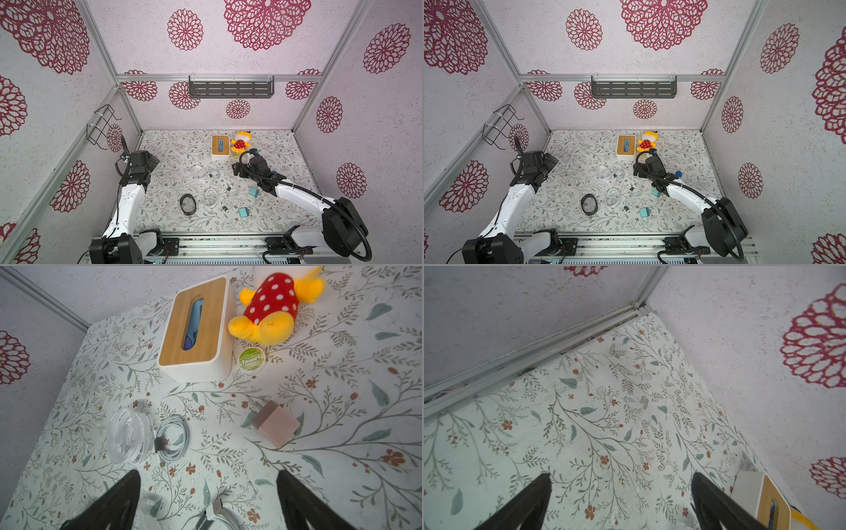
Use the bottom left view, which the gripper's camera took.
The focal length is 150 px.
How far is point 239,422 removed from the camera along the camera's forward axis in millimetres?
236

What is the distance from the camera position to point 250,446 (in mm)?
218

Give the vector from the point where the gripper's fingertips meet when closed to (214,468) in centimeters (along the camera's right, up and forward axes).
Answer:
(0.8, -5.5, 13.2)

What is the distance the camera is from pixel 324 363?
214 mm

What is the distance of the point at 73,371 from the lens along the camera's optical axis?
531 millimetres

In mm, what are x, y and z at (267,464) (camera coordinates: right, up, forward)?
(80, -88, 202)

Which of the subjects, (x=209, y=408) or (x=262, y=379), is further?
(x=209, y=408)

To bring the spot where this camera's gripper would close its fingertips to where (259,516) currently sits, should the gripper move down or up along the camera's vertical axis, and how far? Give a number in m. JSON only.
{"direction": "down", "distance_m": 0.092}

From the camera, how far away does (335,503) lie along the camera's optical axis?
163mm

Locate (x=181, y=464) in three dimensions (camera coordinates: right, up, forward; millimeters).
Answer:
(-47, -109, 251)

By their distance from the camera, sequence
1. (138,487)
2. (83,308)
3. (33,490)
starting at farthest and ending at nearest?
(83,308)
(33,490)
(138,487)

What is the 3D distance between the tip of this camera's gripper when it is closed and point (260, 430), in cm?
12.1

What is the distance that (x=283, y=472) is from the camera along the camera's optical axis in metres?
0.092

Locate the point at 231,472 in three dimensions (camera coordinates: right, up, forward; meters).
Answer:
(0.033, -0.106, 0.216)

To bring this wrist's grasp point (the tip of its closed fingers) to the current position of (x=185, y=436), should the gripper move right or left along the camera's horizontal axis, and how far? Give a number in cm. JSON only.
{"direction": "left", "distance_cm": 4.1}

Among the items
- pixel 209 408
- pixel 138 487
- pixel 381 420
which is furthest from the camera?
pixel 209 408

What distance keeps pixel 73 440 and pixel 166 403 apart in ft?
0.993

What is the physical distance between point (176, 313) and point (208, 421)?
0.694ft

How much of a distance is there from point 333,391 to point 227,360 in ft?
0.509

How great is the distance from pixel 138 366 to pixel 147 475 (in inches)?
9.88

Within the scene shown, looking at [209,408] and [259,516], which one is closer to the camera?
[259,516]

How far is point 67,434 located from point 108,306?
0.438 meters

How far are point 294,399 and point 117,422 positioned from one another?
37.0cm

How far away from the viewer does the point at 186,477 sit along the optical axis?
9.43 inches

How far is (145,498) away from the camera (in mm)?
257

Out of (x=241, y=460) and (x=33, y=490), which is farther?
(x=33, y=490)

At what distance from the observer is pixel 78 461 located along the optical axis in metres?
0.359
